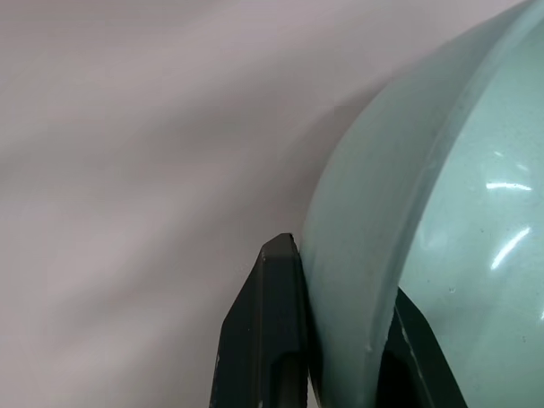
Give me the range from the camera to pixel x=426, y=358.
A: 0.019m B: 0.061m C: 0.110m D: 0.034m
B
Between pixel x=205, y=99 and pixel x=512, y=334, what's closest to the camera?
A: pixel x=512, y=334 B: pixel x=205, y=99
B
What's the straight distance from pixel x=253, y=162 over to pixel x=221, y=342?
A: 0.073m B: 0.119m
A
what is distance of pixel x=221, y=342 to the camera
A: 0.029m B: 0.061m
B
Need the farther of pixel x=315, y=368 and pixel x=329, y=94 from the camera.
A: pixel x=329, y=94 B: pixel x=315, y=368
A
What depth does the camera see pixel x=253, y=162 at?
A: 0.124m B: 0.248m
A
